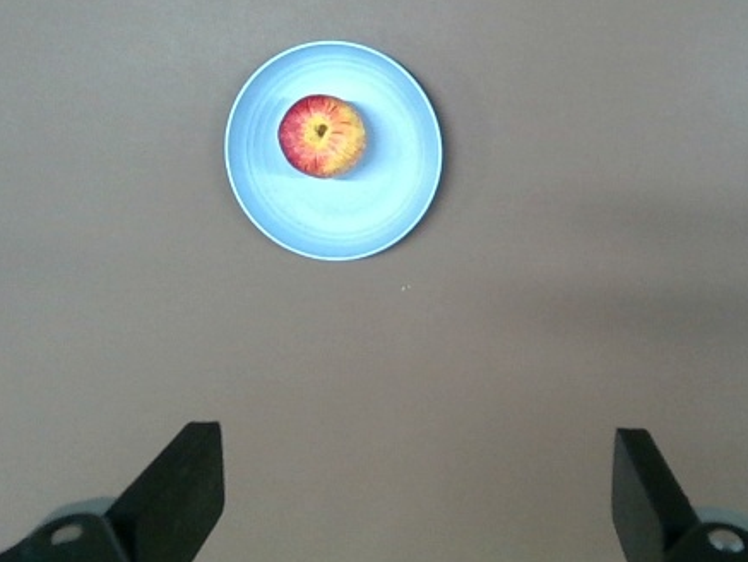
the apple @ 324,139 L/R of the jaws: Left
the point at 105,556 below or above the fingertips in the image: Below
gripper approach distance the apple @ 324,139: 40.6 centimetres
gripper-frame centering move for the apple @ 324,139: Left by 10.5 centimetres, up by 9.1 centimetres
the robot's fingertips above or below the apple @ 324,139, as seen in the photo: Below
